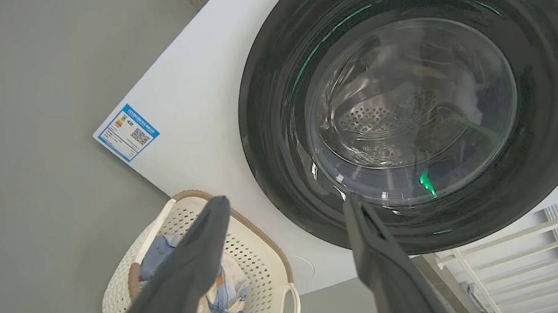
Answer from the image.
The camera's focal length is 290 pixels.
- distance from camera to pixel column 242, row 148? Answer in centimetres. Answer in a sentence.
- The range from the camera to pixel column 242, row 148 is 47.6 cm.
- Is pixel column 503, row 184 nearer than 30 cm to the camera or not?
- no
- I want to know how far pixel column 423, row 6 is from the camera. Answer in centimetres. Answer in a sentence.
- Seen from the camera, pixel column 423, row 6 lies at a depth of 32.3 cm.
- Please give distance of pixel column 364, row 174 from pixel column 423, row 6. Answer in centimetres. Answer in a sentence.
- A straight line from pixel column 364, row 174 to pixel column 423, row 6 would be 28.3 cm long.
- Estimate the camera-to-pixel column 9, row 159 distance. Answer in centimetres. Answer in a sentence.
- From where the picture was taken, pixel column 9, row 159 is about 42.2 cm away.
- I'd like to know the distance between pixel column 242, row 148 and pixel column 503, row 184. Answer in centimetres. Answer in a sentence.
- Between pixel column 242, row 148 and pixel column 503, row 184, the distance is 40.6 cm.
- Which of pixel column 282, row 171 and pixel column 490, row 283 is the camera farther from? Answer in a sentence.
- Of the pair pixel column 282, row 171 and pixel column 490, row 283, the one farther out is pixel column 490, row 283.
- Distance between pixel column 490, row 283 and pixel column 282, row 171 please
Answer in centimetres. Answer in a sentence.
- The estimated distance from pixel column 282, row 171 to pixel column 490, row 283 is 185.2 cm.
